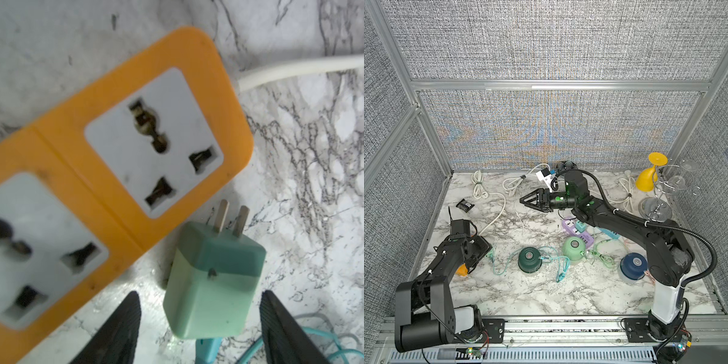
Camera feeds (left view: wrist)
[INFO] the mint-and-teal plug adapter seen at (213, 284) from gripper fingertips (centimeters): 1.2
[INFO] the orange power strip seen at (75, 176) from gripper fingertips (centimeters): 7.4
